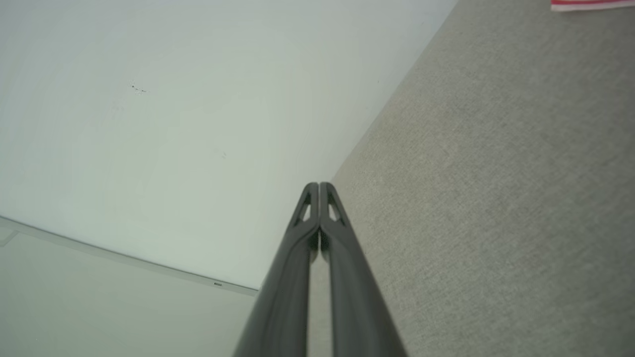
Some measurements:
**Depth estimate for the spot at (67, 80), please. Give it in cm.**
Roughly 60.1 cm.

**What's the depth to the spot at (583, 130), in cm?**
Roughly 13.5 cm.

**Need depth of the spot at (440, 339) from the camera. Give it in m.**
Roughly 0.167 m.

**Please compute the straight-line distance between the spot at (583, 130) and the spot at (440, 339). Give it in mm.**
Roughly 163 mm.

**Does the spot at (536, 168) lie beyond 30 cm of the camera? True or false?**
False.

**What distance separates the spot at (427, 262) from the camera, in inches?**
Roughly 7.8 in.

